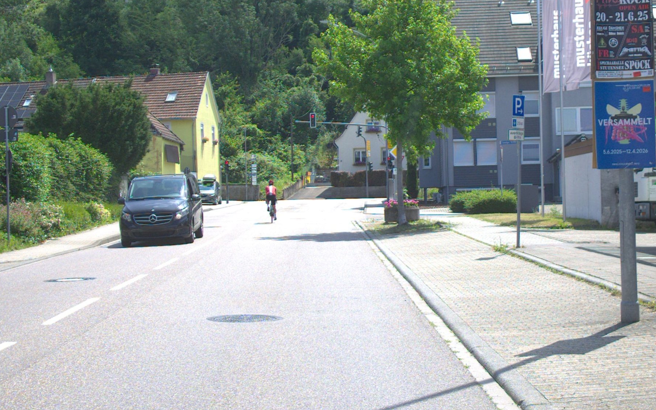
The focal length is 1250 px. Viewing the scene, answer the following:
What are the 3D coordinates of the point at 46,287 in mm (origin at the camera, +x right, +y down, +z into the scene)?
(-4264, 1237, 18952)

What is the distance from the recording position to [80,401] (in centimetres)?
875

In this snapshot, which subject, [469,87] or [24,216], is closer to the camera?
[24,216]

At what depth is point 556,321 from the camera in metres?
13.2

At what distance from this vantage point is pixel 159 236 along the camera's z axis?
3277 cm

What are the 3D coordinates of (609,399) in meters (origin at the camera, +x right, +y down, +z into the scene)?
(1.91, 1.31, 8.50)

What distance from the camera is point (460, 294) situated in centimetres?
1669

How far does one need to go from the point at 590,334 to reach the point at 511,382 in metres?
2.90

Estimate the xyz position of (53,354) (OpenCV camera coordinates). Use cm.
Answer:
(-244, 132, 1110)

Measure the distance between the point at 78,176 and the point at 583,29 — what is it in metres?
19.5

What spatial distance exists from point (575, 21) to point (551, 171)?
35.1 meters

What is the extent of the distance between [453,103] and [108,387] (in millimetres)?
27946

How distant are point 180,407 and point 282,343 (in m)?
3.36

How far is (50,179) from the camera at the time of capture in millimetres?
38103

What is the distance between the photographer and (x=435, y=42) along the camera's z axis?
36149 millimetres

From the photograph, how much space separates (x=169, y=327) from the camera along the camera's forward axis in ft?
43.2

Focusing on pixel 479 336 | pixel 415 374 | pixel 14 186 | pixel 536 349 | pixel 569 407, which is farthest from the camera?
pixel 14 186

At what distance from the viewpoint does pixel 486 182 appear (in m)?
70.4

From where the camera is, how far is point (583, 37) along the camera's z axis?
1401 inches

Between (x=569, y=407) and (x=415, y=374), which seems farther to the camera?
(x=415, y=374)

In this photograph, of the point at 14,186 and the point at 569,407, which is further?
the point at 14,186

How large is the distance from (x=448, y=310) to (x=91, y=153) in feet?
113

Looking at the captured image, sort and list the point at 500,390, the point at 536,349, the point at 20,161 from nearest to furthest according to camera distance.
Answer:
the point at 500,390
the point at 536,349
the point at 20,161
